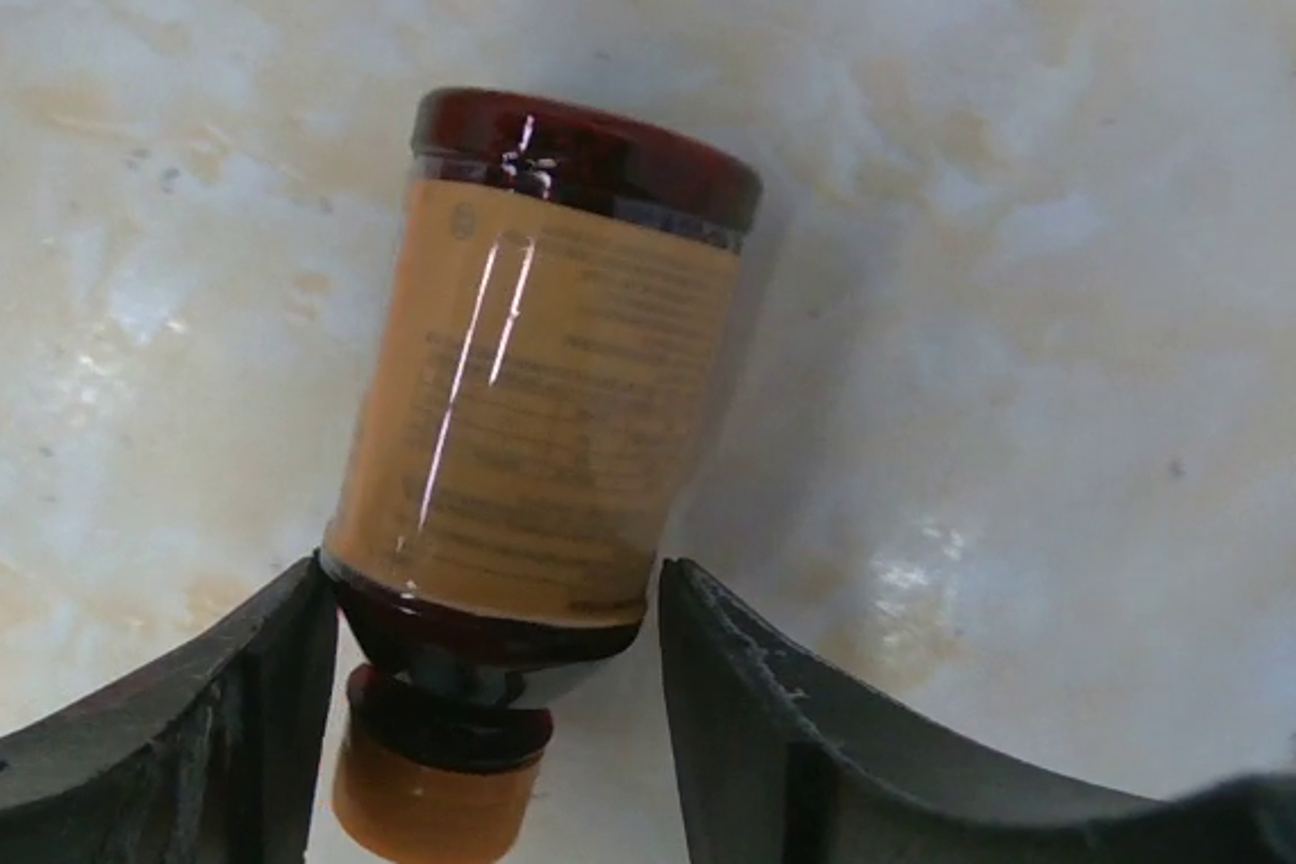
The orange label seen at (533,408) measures 0.042 meters across.
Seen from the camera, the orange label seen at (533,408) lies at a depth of 0.118 meters.
